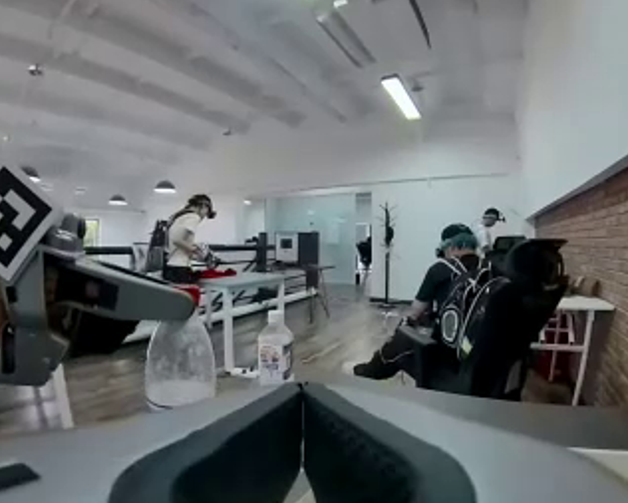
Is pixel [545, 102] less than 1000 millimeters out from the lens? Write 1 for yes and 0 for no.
0
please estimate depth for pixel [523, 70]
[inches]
105.3 inches
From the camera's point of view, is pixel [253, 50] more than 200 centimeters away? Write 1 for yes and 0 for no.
1
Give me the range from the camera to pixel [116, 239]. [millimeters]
5237 millimeters
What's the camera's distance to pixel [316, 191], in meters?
5.425 meters
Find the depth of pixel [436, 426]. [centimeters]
50.2 centimeters
